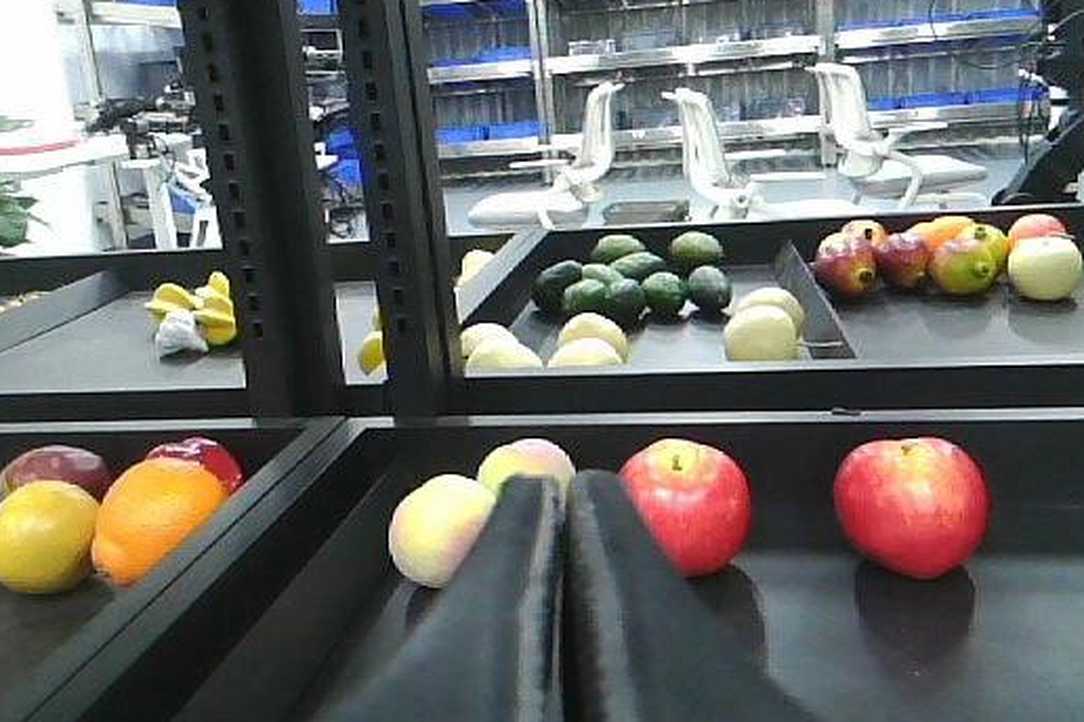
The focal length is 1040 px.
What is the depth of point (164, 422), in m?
0.937
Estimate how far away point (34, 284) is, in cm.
182.9
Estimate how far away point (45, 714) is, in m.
0.514
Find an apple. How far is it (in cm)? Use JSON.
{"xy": [912, 496], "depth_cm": 66.9}
